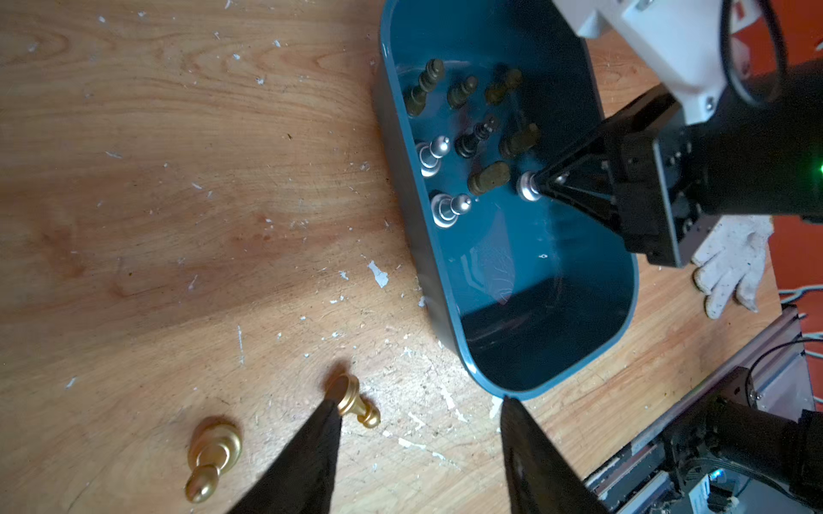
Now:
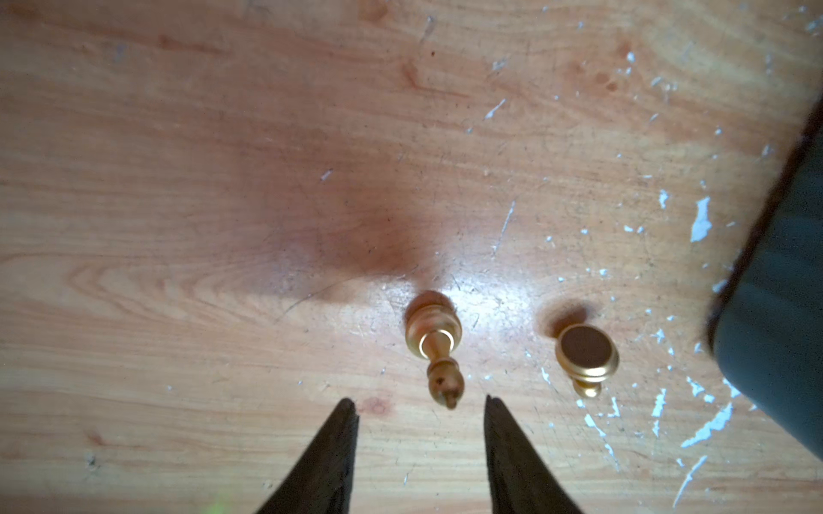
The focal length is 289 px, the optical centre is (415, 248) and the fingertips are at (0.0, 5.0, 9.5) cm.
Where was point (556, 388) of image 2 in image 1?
[358, 433]
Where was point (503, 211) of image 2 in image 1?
[233, 335]
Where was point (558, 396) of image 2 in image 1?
[364, 438]
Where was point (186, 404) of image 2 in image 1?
out of view
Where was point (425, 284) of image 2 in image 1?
[196, 416]
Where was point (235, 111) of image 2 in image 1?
out of view
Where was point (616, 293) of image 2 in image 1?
[355, 342]
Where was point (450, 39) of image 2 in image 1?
[139, 262]
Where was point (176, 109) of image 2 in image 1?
out of view
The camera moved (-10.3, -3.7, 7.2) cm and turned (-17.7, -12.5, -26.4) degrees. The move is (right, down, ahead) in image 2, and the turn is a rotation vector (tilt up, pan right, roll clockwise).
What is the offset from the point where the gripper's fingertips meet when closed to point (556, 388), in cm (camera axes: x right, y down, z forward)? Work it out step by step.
Match in image 1: (358, 433)
Lens distortion: small
With the camera's turn undone = (358, 433) rotated by (17.7, 12.5, 26.4) degrees = (377, 300)
Disparity in x = 377 − 556 = -179 px
Pixels from centre = 377 − 415 = -38 px
Depth = (focal length × move right − pixels from centre × move ahead) / disparity = (289 × (-10.3) − (-38) × 7.2) / (-179) = (-2976.7 − (-273.6)) / (-179) = -2703.1 / (-179) = 15.1 cm
Right of the camera ≈ 7.3 cm
Down from the camera ≈ 6.9 cm
From the fingertips = (right, down, depth) − fingertips = (7.3, 6.9, 15.1) − (0.0, 5.0, 9.5) = (7.3, 1.9, 5.6) cm
Between the fingers? no
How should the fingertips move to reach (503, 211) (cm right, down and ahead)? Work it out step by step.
Match in image 1: (233, 335)
Lens distortion: small
With the camera's turn undone = (233, 335) rotated by (17.7, 12.5, 26.4) degrees = (313, 176)
Disparity in x = 313 − 503 = -190 px
Pixels from centre = 313 − 415 = -102 px
Depth = (focal length × move right − pixels from centre × move ahead) / disparity = (289 × (-10.3) − (-102) × 7.2) / (-190) = (-2976.7 − (-734.4)) / (-190) = -2242.3 / (-190) = 11.8 cm
Right of the camera = (x − centre x) × depth / focal length = (503 − 415) × 11.8 / 289 = 3.6 cm
Down from the camera = (y − centre y) × depth / focal length = (211 − 248) × 11.8 / 289 = -1.5 cm
From the fingertips = (right, down, depth) − fingertips = (3.6, -1.5, 11.8) − (0.0, 5.0, 9.5) = (3.6, -6.5, 2.3) cm
Between the fingers? no
